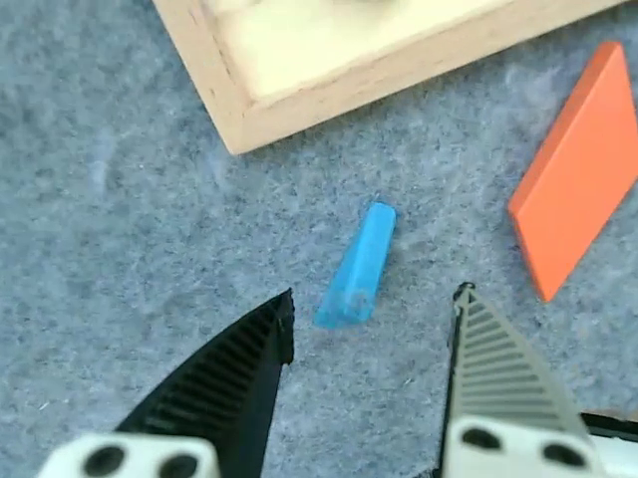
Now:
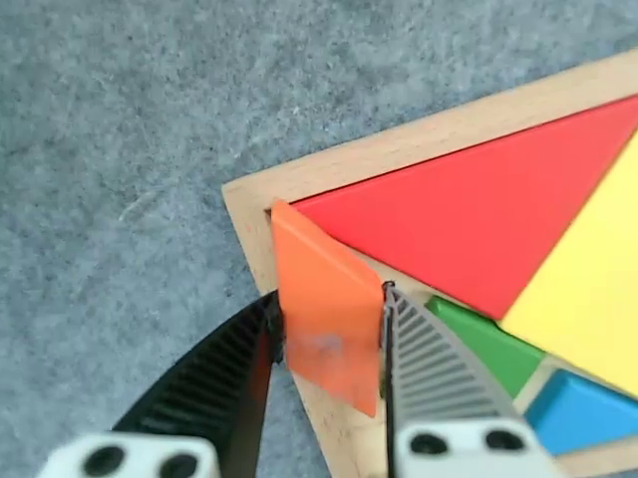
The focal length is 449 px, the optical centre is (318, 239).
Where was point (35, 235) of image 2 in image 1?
out of view
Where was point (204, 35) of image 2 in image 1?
out of view
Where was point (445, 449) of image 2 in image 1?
on the gripper
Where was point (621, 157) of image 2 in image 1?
out of view
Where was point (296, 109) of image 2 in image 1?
out of view
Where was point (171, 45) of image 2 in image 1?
out of view
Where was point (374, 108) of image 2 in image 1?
out of view
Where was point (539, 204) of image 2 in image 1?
out of view
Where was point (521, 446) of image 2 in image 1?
on the gripper
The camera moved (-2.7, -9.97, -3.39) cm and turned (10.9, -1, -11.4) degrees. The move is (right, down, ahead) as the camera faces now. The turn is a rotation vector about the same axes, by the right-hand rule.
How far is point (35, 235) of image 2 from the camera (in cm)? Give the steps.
In image 1: out of view, so can't triangulate
Depth by eye ~ 13.9 cm
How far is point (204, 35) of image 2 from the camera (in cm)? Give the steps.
In image 1: out of view, so can't triangulate
Depth by eye ~ 11.9 cm
